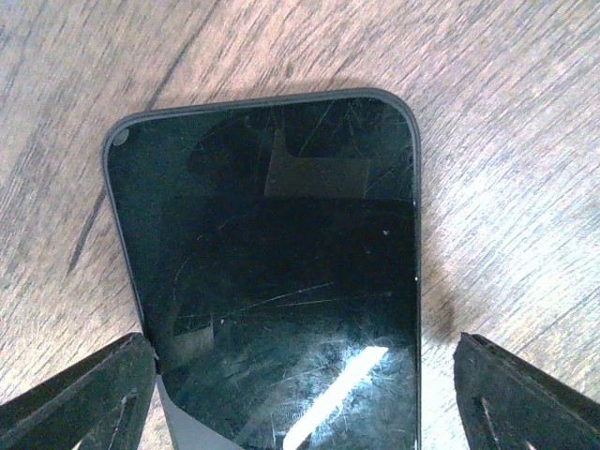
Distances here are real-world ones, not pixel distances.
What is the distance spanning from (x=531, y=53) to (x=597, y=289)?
64mm

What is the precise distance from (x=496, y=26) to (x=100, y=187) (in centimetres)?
9.8

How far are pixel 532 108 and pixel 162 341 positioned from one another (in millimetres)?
109

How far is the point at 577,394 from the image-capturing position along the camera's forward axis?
2.46 inches

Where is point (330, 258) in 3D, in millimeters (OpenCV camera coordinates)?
(8, 8, 89)

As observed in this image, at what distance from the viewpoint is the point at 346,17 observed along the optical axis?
77 mm

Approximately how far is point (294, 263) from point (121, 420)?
5.3 centimetres

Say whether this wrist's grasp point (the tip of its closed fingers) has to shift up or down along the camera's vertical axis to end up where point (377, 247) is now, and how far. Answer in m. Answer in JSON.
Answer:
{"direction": "up", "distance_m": 0.029}

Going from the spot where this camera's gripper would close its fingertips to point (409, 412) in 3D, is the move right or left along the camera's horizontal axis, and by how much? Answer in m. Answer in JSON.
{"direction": "right", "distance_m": 0.030}

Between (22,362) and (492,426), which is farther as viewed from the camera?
(22,362)

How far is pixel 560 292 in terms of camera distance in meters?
0.10

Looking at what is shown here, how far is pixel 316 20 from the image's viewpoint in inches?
3.04

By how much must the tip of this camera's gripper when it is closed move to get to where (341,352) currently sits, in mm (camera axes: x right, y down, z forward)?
(10, -1, 1)

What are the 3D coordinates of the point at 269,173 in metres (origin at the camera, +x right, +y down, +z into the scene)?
(-0.007, -0.012, 0.085)

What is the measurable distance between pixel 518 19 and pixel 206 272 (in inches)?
3.57

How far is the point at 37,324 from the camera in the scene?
0.10m

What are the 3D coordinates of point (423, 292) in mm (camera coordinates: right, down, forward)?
(33, 18, 98)

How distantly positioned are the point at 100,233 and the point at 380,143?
0.242ft

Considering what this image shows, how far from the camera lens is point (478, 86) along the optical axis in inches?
3.18

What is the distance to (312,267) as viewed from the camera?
9.0 centimetres

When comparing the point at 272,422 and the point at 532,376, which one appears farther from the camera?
the point at 272,422

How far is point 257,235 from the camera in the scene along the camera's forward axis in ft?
0.29

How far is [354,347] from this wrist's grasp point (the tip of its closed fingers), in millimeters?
14

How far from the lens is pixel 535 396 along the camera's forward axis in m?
0.06
